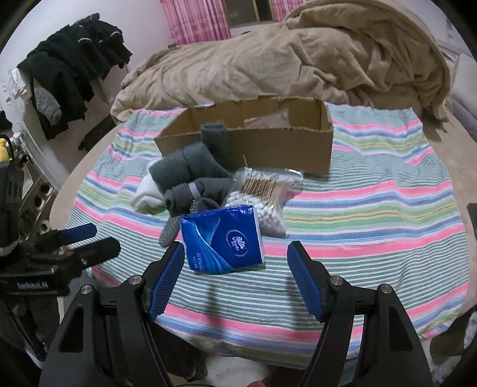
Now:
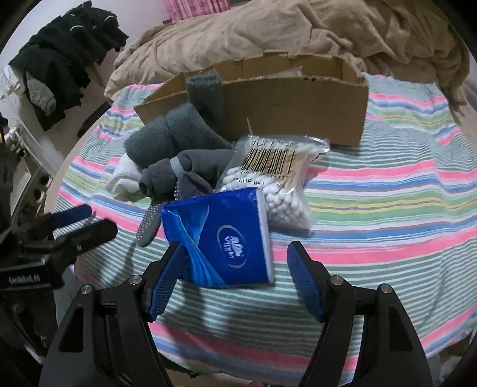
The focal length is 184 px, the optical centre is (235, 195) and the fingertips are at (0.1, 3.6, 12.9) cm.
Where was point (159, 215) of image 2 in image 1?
[178, 224]
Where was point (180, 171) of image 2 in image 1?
[196, 192]
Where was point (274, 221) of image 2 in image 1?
[261, 226]
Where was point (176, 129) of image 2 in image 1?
[191, 162]
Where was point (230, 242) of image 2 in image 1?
[236, 240]
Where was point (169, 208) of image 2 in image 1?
[187, 219]
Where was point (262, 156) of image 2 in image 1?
[254, 184]
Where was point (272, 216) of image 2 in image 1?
[260, 223]
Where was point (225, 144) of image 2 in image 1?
[228, 174]
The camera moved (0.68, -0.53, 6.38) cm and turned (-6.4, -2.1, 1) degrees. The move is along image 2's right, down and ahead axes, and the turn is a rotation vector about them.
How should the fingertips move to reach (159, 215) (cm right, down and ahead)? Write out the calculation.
Match in image 1: (178, 224)
Lens distortion: too large to triangulate
Depth by eye ≈ 14.8 cm
Right of the camera ≈ -6.6 cm
Down from the camera ≈ 1.8 cm
From the fingertips = (right, down, depth) - fingertips = (-6.6, 1.8, 14.8) - (0.1, 3.6, 12.9) = (-6.7, -1.8, 1.9) cm
If I closed now, would that point be between the fingertips? no
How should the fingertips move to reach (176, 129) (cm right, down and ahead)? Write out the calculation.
Match in image 1: (191, 162)
Lens distortion: too large to triangulate
Depth by eye ≈ 15.3 cm
Right of the camera ≈ -5.4 cm
Down from the camera ≈ -5.9 cm
From the fingertips = (right, down, depth) - fingertips = (-5.4, -5.9, 15.3) - (0.1, 3.6, 12.9) = (-5.5, -9.5, 2.4) cm
If I closed now, would that point be between the fingertips? no
